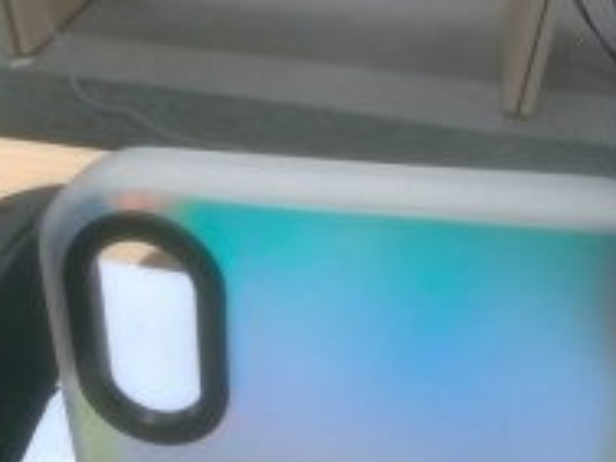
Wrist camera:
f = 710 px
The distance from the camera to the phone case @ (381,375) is three inches.
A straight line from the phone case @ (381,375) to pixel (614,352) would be one inch long.
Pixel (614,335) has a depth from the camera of three inches.
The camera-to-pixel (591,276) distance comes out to three inches.
